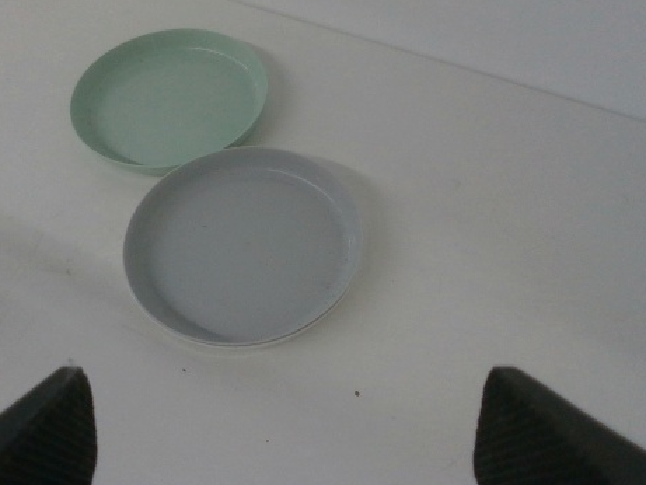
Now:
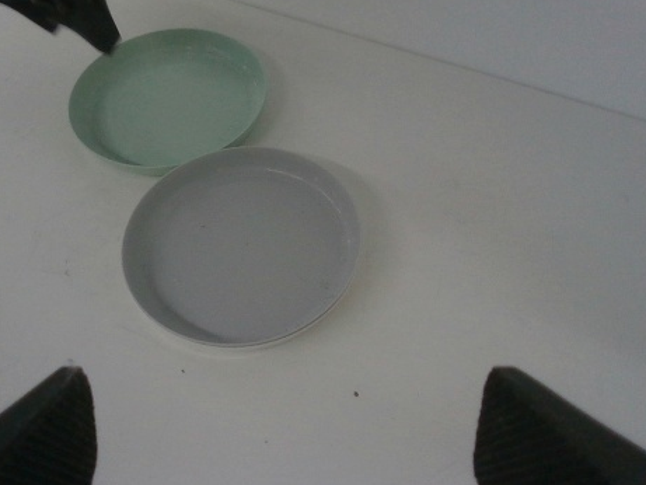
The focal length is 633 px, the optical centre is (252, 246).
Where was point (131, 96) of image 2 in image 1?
[132, 95]
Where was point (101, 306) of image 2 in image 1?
[102, 305]
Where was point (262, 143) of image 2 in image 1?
[264, 143]
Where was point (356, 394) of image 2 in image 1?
[357, 394]
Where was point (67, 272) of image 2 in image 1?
[69, 271]
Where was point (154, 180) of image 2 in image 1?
[156, 179]
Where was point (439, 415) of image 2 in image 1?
[439, 415]
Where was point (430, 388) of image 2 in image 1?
[431, 389]
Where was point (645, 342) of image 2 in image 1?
[645, 343]
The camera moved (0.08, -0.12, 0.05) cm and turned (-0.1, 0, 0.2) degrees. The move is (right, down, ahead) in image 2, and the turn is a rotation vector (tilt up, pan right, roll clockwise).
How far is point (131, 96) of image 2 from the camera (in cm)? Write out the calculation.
Match in image 1: (132, 95)
Lens distortion: small
With the camera's turn undone = (132, 95) rotated by (0.1, 0, -0.2) degrees = (131, 94)
Shift in y = 94 − 96 = -2 px, too small to triangulate
Estimated depth ≈ 61.2 cm
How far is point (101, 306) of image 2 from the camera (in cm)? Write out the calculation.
Match in image 1: (102, 305)
Lens distortion: small
With the camera's turn undone = (102, 305) rotated by (0.1, 0, -0.2) degrees = (102, 304)
Shift in y = 304 − 306 = -2 px, too small to triangulate
Estimated depth ≈ 48.8 cm
